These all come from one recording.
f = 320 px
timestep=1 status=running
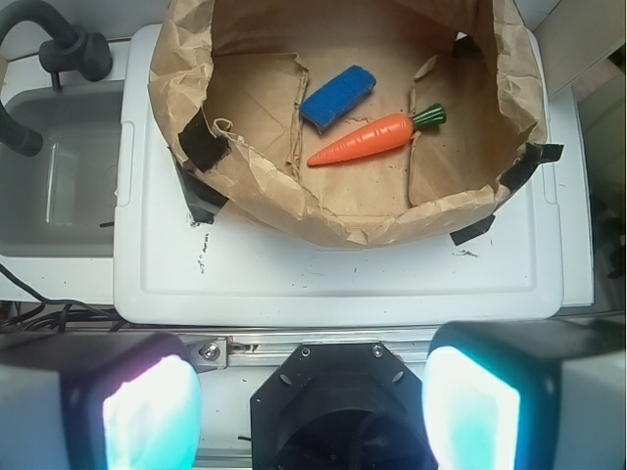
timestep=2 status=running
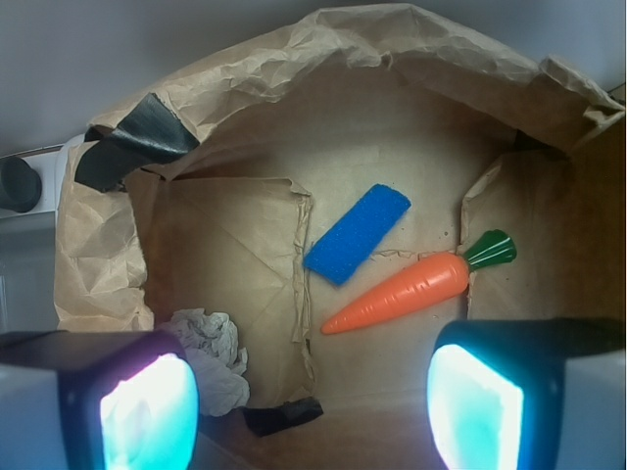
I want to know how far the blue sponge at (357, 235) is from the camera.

19.3 cm

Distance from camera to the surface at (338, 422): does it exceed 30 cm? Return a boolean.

false

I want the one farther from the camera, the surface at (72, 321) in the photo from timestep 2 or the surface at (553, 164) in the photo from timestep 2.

the surface at (553, 164) in the photo from timestep 2

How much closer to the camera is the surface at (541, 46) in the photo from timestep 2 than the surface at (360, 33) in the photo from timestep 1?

12.6 cm

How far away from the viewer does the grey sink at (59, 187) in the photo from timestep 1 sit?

38.4 cm

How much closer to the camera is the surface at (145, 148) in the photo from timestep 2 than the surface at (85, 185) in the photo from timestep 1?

27.9 cm

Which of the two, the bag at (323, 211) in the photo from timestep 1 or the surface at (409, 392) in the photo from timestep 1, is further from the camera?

the surface at (409, 392) in the photo from timestep 1

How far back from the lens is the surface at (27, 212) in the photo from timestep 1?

35.6 cm

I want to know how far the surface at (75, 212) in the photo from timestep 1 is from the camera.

38.0 cm

